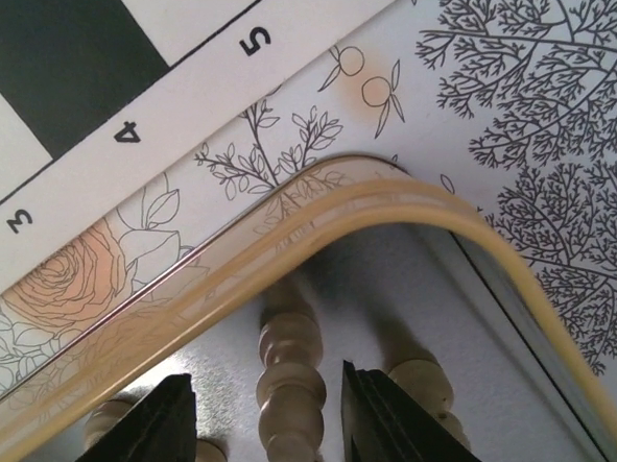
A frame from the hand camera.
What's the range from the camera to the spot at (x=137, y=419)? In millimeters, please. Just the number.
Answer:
67
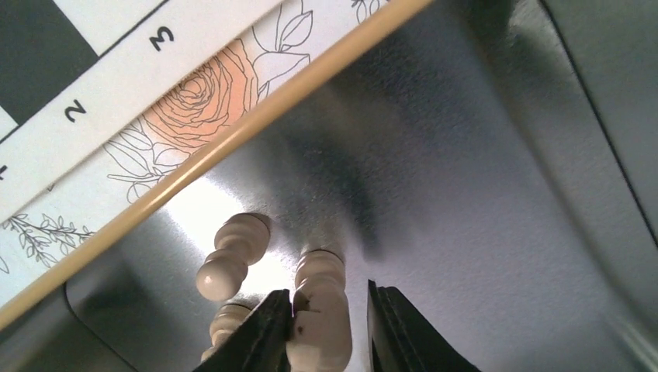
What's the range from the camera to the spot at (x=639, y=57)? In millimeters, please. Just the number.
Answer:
85
